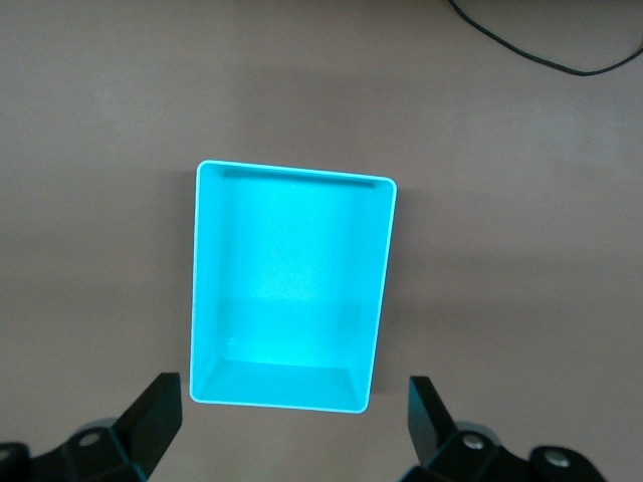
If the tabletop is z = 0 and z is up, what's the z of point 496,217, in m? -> 0.000 metres
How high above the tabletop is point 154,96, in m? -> 0.000 metres
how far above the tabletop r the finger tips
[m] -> 0.419 metres
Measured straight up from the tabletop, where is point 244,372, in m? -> 0.031 metres
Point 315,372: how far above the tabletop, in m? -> 0.019 metres
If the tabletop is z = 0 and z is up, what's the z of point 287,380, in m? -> 0.045 metres
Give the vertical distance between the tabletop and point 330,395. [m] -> 0.075 metres
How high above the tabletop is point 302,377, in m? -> 0.036 metres
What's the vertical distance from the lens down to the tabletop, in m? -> 0.569 metres
